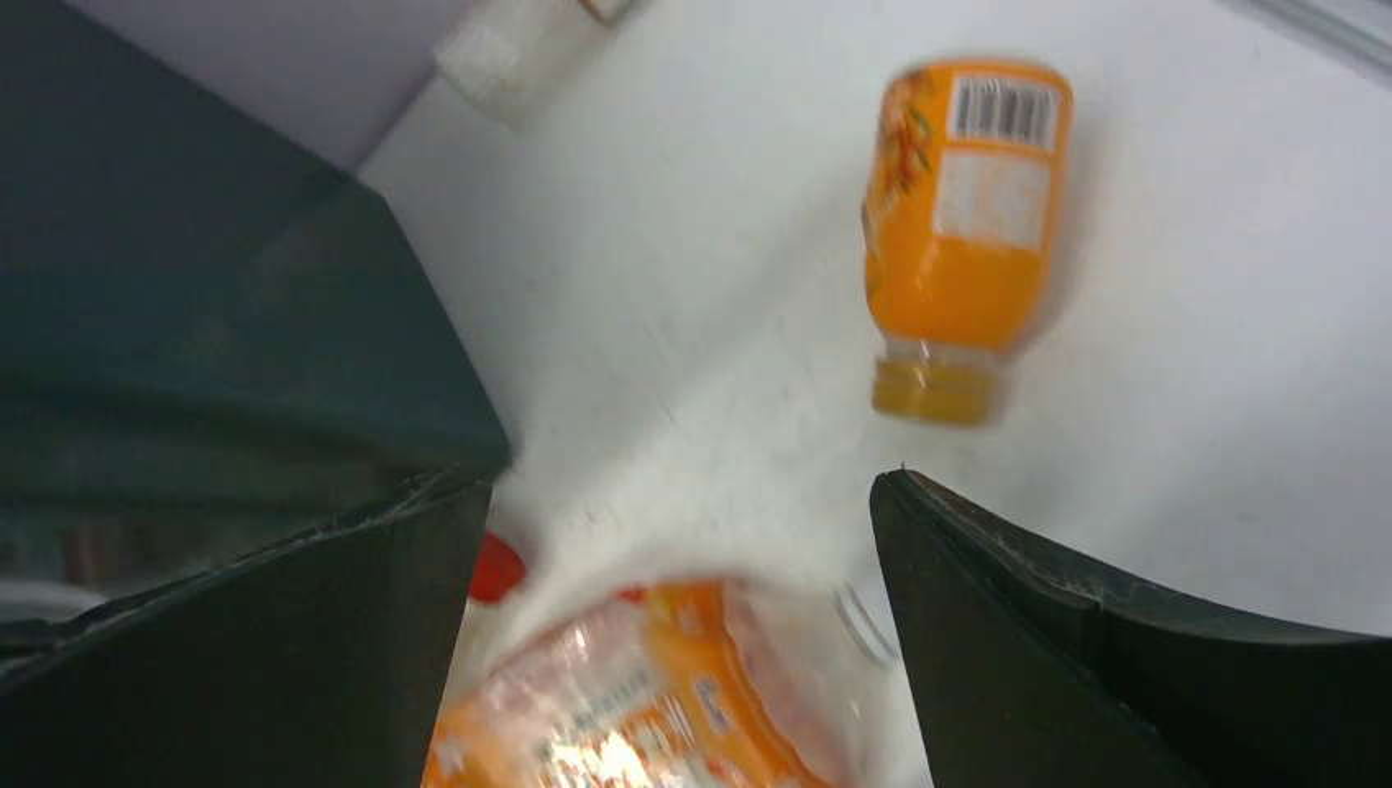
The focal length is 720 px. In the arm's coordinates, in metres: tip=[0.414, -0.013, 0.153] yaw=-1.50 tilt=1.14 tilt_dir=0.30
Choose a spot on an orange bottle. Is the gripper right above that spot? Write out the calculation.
Orange bottle: pixel (959, 209)
Going straight down, the gripper lands at: (851, 512)
Offset right in the image ≈ 0.054 m
Offset up in the image ≈ 0.088 m
Image right, in the arm's axes = (cos(yaw), sin(yaw)) = (cos(-1.50), sin(-1.50)) = (0.071, -0.997)
Image up, in the arm's axes = (-sin(yaw), cos(yaw)) = (0.997, 0.071)
Move = offset right · image right + offset up · image up = 0.054 · (0.071, -0.997) + 0.088 · (0.997, 0.071) = (0.092, -0.048) m
Target = tip + move = (0.414, -0.013) + (0.092, -0.048) = (0.506, -0.061) m
Length of the move = √(0.092² + (-0.048)²) = 0.104 m
Lined up (within 0.02 m)? 0.104 ≥ 0.02, so no
